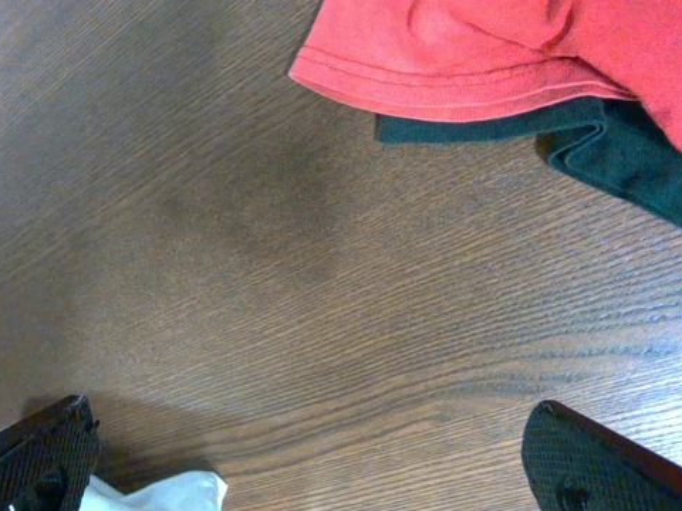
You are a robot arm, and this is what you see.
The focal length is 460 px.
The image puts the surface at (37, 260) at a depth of 0.307 meters.
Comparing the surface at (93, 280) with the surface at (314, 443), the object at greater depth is the surface at (93, 280).
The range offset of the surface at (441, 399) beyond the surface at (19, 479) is 0.158 meters.
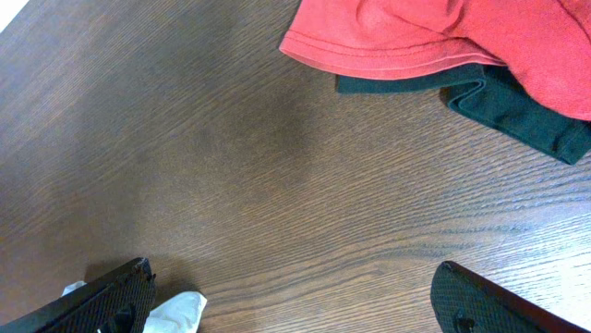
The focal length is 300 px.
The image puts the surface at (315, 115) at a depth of 0.236 meters.
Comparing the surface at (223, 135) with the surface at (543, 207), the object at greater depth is the surface at (223, 135).
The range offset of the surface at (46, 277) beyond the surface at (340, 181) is 0.146 meters.
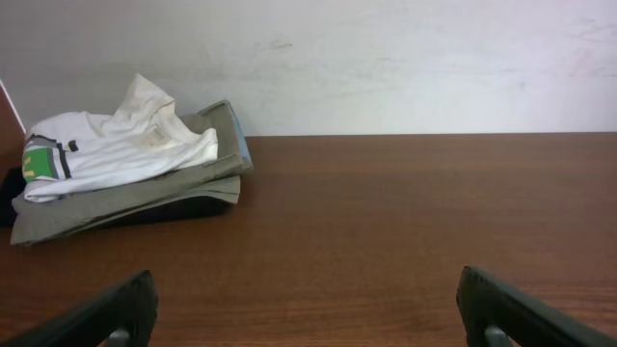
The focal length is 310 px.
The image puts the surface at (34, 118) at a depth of 0.608 meters.
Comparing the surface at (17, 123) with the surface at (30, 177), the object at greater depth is the surface at (17, 123).
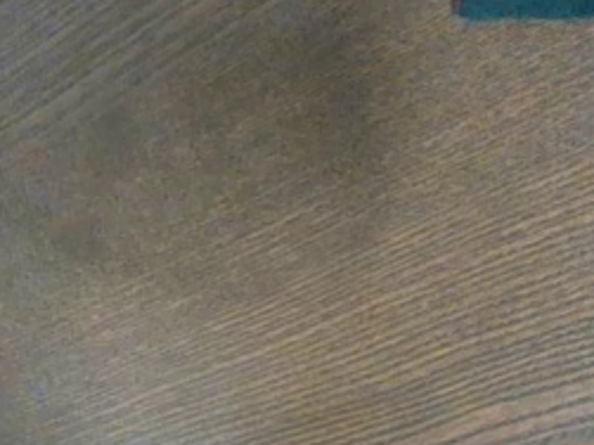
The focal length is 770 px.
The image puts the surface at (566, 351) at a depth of 0.217 meters.
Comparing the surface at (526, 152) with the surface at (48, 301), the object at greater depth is the surface at (48, 301).
